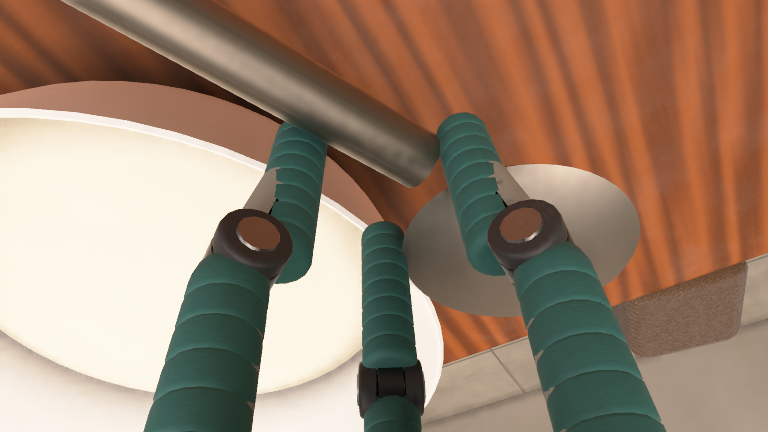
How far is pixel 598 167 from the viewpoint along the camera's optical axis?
0.434 metres

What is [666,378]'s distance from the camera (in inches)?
75.15

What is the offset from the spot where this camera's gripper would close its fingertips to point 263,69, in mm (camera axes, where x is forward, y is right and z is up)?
(-25, -26, 27)

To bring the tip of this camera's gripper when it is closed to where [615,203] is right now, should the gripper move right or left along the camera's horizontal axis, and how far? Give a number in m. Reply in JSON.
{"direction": "right", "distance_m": 0.061}

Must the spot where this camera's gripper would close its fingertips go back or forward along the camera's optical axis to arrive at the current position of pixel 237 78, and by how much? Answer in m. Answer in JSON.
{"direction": "back", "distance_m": 0.025}

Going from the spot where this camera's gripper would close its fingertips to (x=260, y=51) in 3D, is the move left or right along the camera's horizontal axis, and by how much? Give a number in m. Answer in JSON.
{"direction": "left", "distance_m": 0.027}

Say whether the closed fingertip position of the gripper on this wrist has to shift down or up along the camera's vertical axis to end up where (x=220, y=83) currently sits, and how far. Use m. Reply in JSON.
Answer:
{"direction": "up", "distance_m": 0.025}

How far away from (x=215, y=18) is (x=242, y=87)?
0.015 m

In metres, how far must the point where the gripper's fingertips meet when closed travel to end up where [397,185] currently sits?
0.310

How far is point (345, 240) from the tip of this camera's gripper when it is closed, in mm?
246

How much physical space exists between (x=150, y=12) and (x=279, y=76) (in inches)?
1.08

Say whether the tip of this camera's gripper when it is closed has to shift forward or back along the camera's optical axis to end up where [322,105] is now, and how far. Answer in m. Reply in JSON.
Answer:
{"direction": "back", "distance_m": 0.020}

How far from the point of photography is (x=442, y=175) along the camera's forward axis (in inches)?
17.06

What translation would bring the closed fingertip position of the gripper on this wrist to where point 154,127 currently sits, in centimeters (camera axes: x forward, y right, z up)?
(9.3, -10.6, 3.6)

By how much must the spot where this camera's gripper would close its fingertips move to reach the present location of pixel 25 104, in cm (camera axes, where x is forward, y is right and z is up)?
(9.2, -16.5, 4.7)

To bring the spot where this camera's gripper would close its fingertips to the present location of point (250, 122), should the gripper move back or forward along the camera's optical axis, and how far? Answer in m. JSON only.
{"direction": "forward", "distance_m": 0.162}

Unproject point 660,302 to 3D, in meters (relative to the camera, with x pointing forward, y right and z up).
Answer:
(1.349, 0.776, -0.243)

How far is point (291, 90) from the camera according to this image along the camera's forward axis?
0.107 m

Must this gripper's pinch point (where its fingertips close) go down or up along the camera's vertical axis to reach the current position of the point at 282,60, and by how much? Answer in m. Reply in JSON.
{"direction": "up", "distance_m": 0.029}
